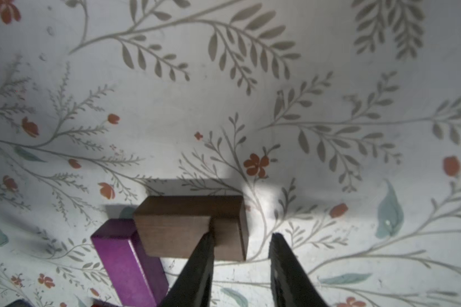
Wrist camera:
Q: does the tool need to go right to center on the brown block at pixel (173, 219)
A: No
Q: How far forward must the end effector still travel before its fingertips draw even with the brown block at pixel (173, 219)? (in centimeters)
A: 0.6
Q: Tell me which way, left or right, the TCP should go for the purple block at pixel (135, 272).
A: left
